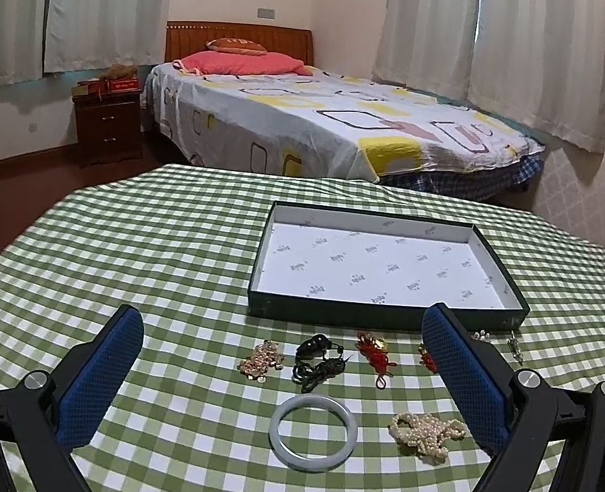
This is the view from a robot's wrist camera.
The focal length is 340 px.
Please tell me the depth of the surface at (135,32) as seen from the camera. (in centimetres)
Approximately 179.6 cm.

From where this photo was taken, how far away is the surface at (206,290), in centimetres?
That's 37.4 cm.

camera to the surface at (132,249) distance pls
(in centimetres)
41.8 cm from the camera.

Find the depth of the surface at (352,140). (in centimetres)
I'd estimate 74.0 cm.

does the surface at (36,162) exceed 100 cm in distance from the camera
yes

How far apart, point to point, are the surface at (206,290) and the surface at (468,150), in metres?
I get 1.058 m.

